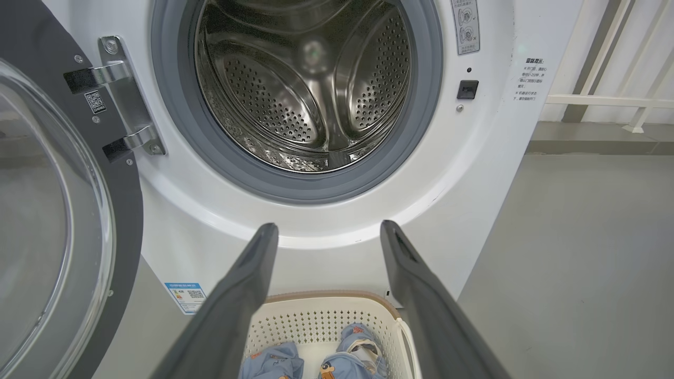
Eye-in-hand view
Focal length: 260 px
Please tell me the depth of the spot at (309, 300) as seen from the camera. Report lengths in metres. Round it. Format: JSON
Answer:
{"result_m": 0.44}
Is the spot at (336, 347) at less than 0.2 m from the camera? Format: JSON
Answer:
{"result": false}
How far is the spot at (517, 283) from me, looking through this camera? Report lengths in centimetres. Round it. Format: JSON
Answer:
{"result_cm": 59}
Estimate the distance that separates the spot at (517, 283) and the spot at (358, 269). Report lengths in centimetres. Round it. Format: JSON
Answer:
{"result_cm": 42}
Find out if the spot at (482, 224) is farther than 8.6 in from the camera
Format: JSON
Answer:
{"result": true}
